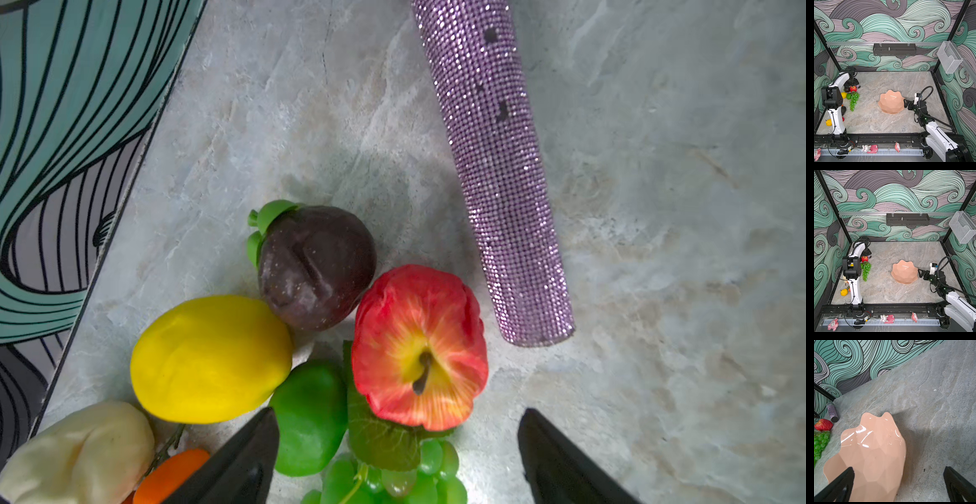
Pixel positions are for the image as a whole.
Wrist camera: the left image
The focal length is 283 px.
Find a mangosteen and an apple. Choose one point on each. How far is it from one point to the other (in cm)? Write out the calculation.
Mangosteen: pixel (316, 265), depth: about 12.7 cm
Apple: pixel (419, 349), depth: about 11.6 cm
Difference across the image: about 5.5 cm
Depth difference = 12.7 - 11.6 = 1.1 cm
Distance = sqrt(difference across the image^2 + depth difference^2) = sqrt(5.5^2 + 1.1^2) = 5.6 cm
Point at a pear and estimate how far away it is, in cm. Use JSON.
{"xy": [83, 450], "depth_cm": 17.2}
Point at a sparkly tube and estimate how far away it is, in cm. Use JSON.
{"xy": [497, 175], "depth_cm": 12.8}
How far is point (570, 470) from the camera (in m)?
0.067
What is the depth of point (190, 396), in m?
0.138
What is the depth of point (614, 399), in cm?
16.8
